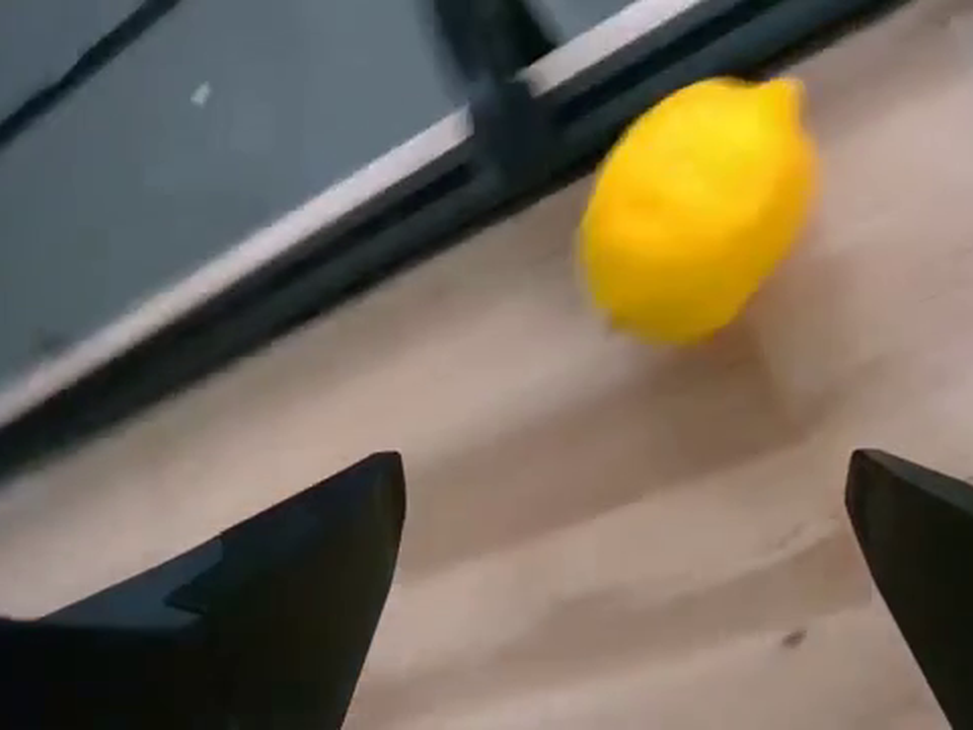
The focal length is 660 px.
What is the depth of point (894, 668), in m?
0.167
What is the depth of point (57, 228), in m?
1.574
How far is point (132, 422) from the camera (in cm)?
27.0
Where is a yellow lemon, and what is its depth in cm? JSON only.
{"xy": [696, 203], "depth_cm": 14.6}
